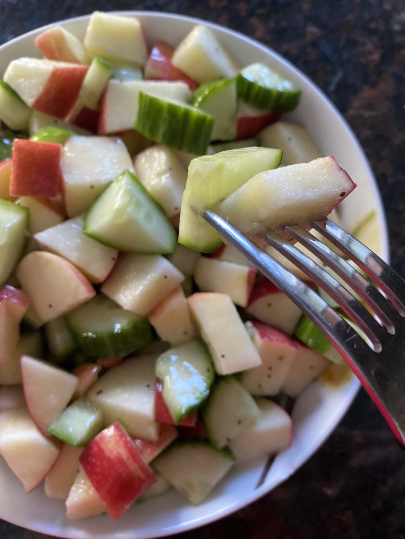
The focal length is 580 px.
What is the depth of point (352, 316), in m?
0.119
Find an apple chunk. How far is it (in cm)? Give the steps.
Position in the image: (287, 195)
Edge pixels: (221, 215), (350, 178)
Size in pixels = √((350 - 221)² + (215 - 178)²) = 134 px
Real size ≈ 2.7 cm
Depth = focal length × real size / size in pixels = 580 × 2.7 / 134 = 11.7 cm
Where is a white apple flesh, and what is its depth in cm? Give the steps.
Position in the image: (129, 396)
Edge pixels: (122, 363), (139, 437)
Size in pixels = √((139 - 122)² + (437 - 363)²) = 76 px
Real size ≈ 2.2 cm
Depth = focal length × real size / size in pixels = 580 × 2.2 / 76 = 16.8 cm
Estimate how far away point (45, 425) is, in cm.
16.0
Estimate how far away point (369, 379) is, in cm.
11.5
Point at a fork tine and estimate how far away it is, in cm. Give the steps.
Position in the image: (296, 292)
Edge pixels: (207, 210), (371, 361)
Size in pixels = √((371 - 207)² + (361 - 210)²) = 223 px
Real size ≈ 4.4 cm
Depth = focal length × real size / size in pixels = 580 × 4.4 / 223 = 11.4 cm
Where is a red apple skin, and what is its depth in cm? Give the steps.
Position in the image: (116, 469)
Edge pixels: (104, 429), (128, 508)
Size in pixels = √((128 - 104)² + (508 - 429)²) = 83 px
Real size ≈ 2.2 cm
Depth = focal length × real size / size in pixels = 580 × 2.2 / 83 = 15.4 cm
